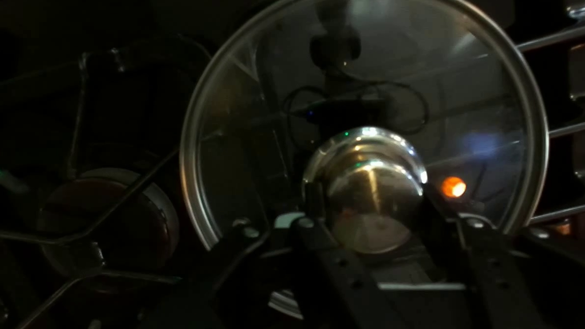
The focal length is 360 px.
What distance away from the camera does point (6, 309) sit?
27.5 centimetres

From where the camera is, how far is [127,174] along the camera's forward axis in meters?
0.250

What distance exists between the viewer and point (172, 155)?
0.205m

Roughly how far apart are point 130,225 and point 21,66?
0.129 metres

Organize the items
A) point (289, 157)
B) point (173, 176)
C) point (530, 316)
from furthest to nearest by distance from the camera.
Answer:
1. point (173, 176)
2. point (289, 157)
3. point (530, 316)

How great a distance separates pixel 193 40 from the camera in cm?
21.6

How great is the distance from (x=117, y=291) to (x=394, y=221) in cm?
21.1

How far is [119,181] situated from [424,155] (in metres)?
0.193

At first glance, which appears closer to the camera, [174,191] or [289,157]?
[289,157]

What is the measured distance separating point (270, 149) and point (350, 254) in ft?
0.411

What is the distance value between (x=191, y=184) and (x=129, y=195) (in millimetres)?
46

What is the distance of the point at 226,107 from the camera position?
0.643 ft

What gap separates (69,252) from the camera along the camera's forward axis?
0.767 ft

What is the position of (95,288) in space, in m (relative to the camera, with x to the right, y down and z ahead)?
(-0.141, 0.089, 0.261)

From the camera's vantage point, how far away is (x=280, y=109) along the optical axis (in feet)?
0.663

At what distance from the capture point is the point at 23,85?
227mm

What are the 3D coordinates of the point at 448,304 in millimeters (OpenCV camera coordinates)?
(39, 35, 90)

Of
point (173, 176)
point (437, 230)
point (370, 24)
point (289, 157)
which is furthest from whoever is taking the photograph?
point (173, 176)

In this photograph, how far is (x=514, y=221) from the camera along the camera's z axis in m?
0.197

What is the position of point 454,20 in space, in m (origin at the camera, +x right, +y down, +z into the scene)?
(0.077, -0.069, 0.171)

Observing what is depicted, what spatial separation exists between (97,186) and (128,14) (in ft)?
0.372

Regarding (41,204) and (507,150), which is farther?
(41,204)

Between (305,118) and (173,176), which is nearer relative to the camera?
(305,118)
